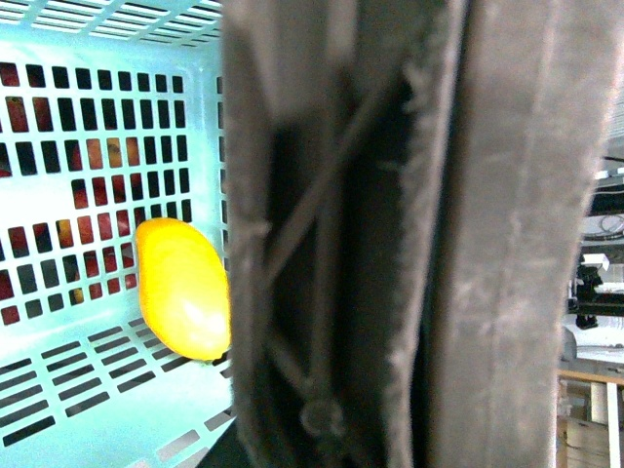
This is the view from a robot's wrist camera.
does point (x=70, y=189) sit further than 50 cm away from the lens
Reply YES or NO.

NO

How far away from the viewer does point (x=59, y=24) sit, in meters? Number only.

0.218

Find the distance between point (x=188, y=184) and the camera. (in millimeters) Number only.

329

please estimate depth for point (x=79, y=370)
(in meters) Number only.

0.271

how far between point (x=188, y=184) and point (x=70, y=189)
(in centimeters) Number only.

8.8

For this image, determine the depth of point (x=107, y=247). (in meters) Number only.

0.301

